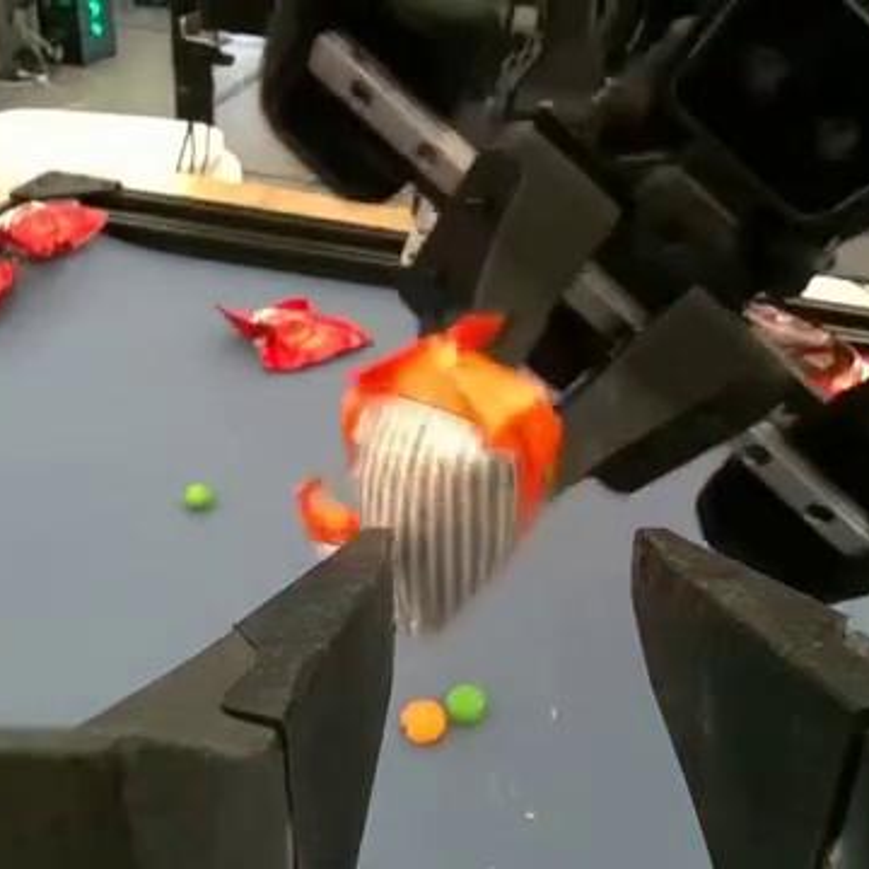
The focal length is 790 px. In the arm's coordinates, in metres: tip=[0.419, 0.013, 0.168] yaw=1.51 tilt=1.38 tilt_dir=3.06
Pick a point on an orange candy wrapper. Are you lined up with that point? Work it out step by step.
Orange candy wrapper: at (450, 421)
Going straight down, the gripper lands: below the image
Error right in the image: about -0.010 m
Error up in the image: about 0.028 m
Image right, in the arm's axes = (cos(yaw), sin(yaw)) = (cos(1.51), sin(1.51)) = (0.061, 0.998)
Image up, in the arm's axes = (-sin(yaw), cos(yaw)) = (-0.998, 0.061)
Move = error right * image right + error up * image up = -0.010 * (0.061, 0.998) + 0.028 * (-0.998, 0.061) = (-0.029, -0.008) m
Goal = tip + move = (0.419, 0.013) + (-0.029, -0.008) = (0.390, 0.005) m
Length of the move = sqrt((-0.029)^2 + (-0.008)^2) = 0.030 m
Lined up (within 0.02 m)? 0.030 >= 0.02, so no
